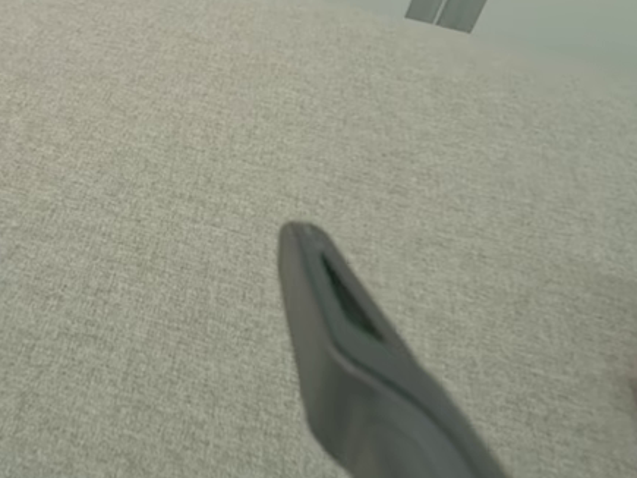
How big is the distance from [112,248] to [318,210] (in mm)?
88

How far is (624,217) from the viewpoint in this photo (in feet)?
1.173

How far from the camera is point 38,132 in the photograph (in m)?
0.281

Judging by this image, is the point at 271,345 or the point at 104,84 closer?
the point at 271,345

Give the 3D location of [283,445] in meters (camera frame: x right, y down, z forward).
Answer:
(-0.011, 0.060, 0.218)

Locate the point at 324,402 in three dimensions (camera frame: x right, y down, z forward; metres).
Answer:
(0.000, 0.019, 0.087)

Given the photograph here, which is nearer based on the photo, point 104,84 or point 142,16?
point 104,84

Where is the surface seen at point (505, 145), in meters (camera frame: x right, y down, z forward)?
(0.087, -0.045, 0.379)

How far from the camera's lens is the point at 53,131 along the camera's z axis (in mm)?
284

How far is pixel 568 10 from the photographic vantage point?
850 mm

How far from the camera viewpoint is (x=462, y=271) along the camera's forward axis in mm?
295

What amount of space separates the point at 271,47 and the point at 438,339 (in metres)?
0.202

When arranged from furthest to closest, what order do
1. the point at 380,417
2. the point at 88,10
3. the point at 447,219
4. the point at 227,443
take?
1. the point at 88,10
2. the point at 447,219
3. the point at 227,443
4. the point at 380,417

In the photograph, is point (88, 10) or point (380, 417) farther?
point (88, 10)

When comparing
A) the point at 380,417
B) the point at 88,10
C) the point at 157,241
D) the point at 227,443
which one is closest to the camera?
the point at 380,417

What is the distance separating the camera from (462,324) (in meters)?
0.274

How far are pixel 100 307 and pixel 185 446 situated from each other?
5.3cm

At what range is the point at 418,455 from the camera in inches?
2.96

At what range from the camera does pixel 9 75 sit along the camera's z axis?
305 mm

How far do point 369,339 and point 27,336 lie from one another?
0.516ft

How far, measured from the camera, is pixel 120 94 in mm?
318

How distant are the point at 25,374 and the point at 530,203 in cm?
23.2
